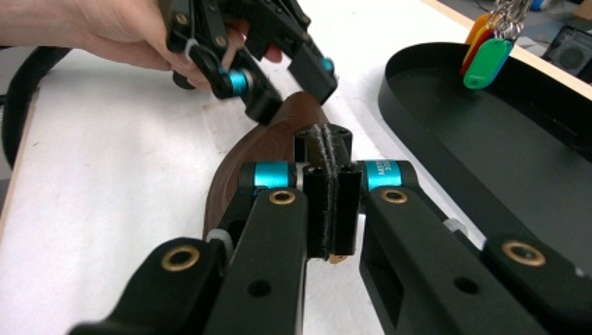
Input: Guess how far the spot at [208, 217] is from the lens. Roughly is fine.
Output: 19 cm
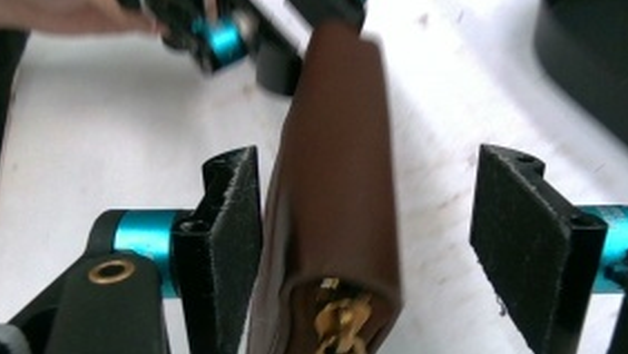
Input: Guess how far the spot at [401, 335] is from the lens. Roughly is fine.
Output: 17 cm
